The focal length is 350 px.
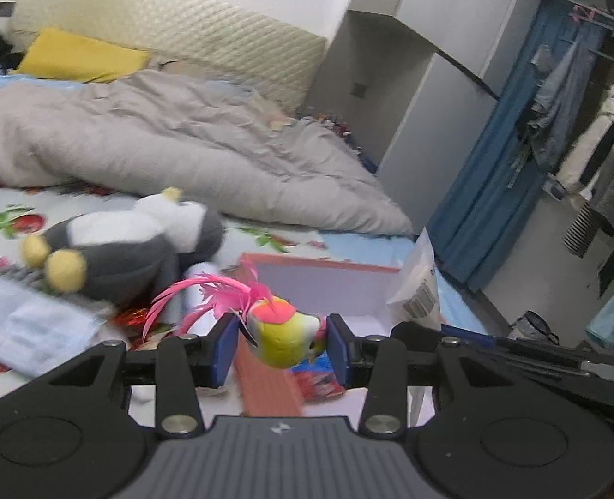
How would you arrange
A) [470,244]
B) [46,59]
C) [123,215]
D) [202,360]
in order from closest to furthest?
[202,360] < [123,215] < [46,59] < [470,244]

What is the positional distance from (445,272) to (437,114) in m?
1.123

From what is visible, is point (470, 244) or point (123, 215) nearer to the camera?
point (123, 215)

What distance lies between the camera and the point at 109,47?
4.240ft

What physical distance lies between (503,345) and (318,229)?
2.279 ft

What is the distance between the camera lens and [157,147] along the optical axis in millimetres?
644

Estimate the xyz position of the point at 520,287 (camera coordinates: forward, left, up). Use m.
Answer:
(2.038, -1.479, -0.269)

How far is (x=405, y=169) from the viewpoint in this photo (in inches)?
82.52

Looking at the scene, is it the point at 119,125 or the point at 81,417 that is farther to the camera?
the point at 119,125

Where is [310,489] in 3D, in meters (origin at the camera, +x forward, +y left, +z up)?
(0.045, -0.001, -0.038)

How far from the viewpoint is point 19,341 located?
10.83 inches

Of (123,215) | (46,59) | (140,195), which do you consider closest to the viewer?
(123,215)

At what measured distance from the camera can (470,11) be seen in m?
1.477

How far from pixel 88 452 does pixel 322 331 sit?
11.1 cm

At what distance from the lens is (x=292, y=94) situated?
191.3 cm

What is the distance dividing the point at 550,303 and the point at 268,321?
2.352 meters

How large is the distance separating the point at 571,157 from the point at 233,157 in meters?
1.594

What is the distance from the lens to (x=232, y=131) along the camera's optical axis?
3.032 feet

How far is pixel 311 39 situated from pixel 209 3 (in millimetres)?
633

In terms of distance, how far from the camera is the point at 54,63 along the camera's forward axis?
107.7 cm

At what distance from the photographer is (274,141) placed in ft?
3.260

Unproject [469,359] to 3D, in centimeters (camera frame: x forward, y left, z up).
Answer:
(9.0, -4.8, -3.2)

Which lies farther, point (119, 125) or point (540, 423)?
point (119, 125)
